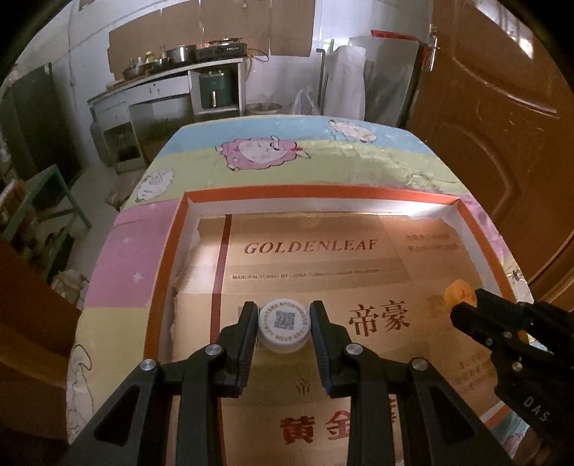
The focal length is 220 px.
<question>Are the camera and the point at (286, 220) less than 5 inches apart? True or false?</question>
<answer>False.</answer>
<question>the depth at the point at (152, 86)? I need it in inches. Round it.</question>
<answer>37 inches.</answer>
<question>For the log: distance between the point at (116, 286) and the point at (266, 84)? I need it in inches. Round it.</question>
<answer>74 inches.</answer>
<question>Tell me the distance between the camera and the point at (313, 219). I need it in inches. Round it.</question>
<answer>8 inches.</answer>
